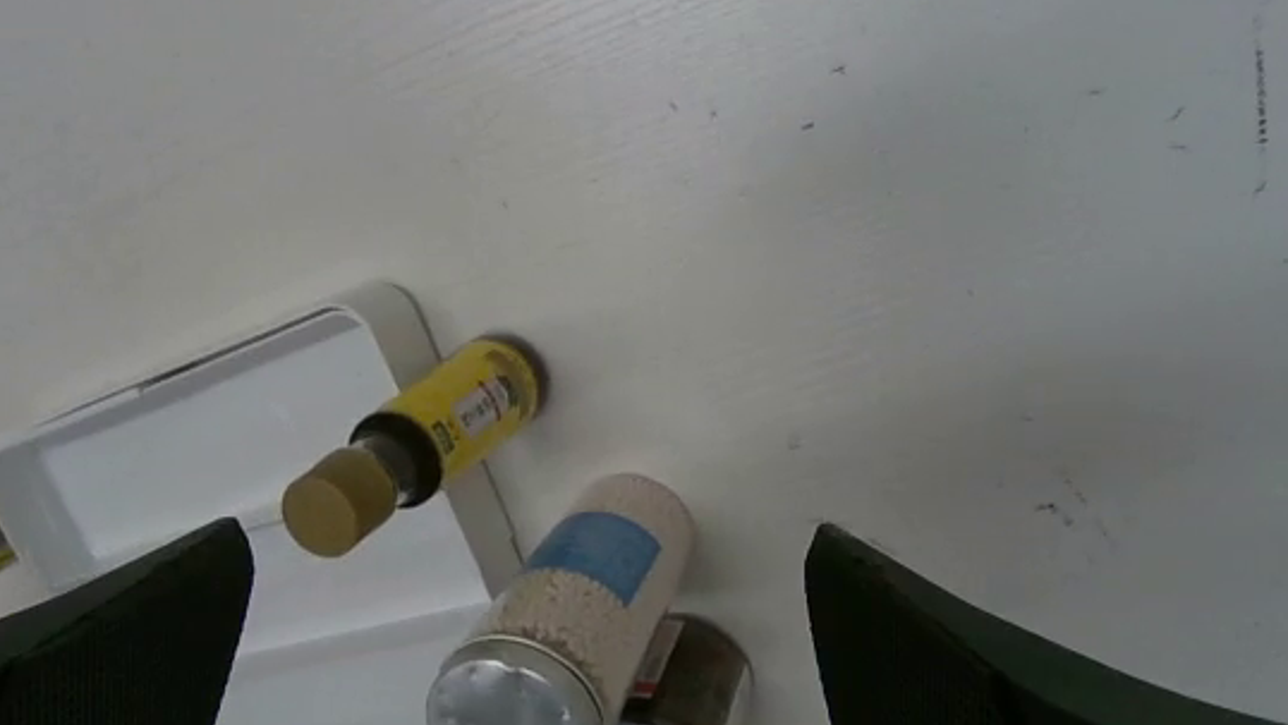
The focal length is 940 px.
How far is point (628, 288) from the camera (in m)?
0.389
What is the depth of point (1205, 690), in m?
0.367
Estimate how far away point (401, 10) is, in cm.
38.0
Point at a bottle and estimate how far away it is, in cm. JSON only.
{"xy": [434, 431], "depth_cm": 33.3}
